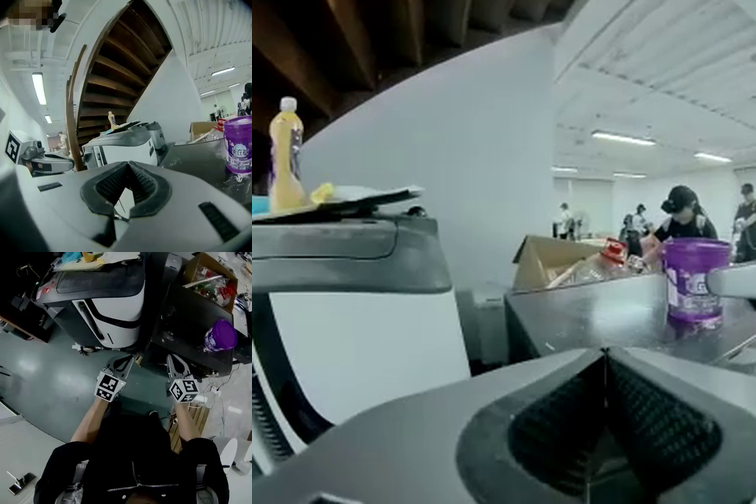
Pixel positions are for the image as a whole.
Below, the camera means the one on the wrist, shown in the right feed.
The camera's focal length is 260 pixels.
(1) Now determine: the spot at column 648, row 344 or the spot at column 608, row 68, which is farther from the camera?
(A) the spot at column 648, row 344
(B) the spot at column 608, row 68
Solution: B
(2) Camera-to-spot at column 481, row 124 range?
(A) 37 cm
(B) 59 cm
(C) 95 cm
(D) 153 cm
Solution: D
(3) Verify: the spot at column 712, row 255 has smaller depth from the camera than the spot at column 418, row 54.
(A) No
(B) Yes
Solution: B
